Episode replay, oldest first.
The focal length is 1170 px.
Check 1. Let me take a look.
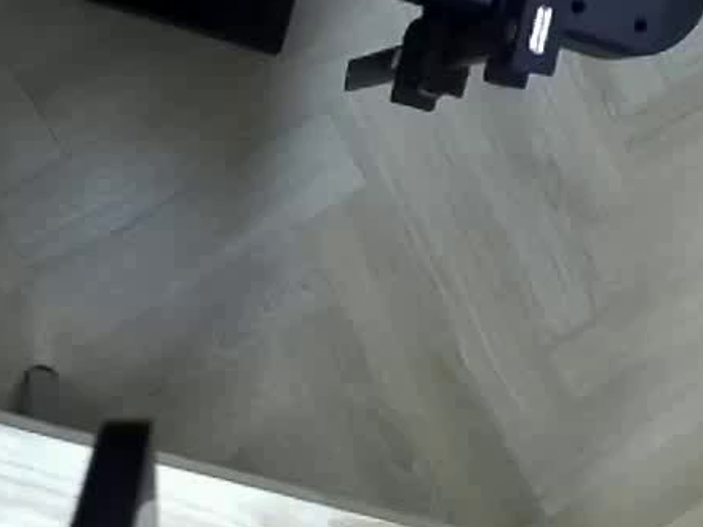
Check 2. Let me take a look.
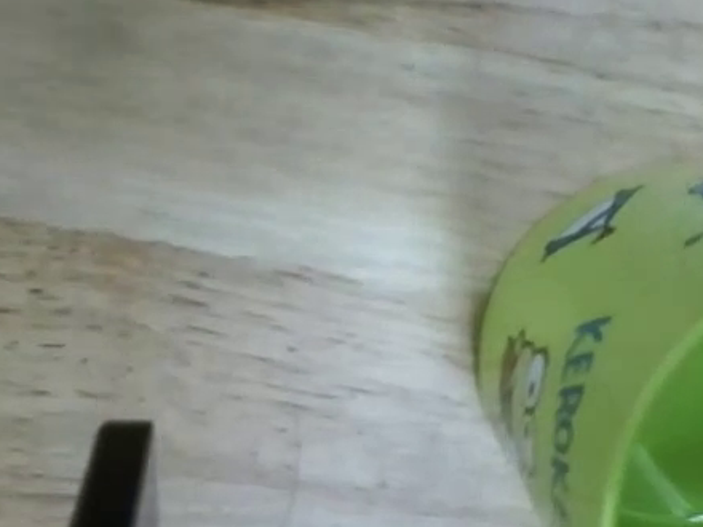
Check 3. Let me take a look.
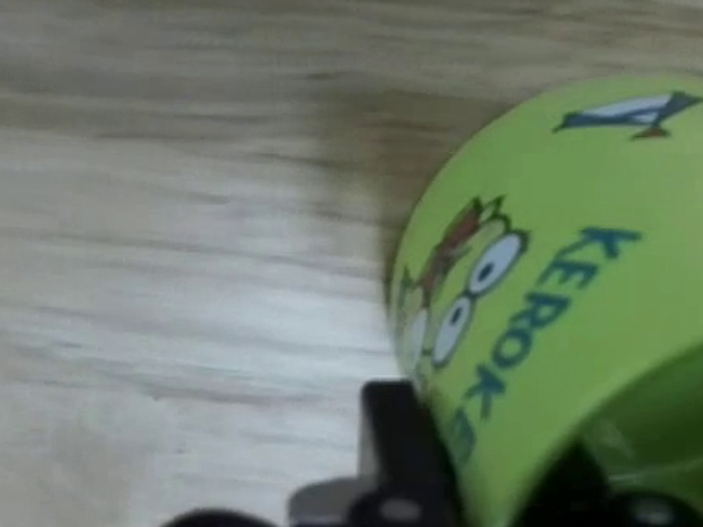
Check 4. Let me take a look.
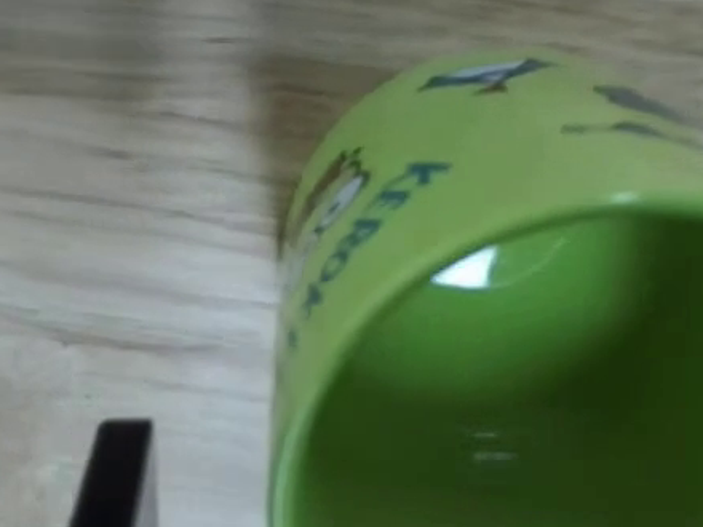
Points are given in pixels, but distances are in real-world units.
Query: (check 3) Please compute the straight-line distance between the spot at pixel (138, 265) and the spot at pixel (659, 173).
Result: 0.10 m
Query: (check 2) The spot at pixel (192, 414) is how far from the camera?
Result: 0.25 m
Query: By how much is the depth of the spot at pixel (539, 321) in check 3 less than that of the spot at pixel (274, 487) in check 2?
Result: 0.12 m
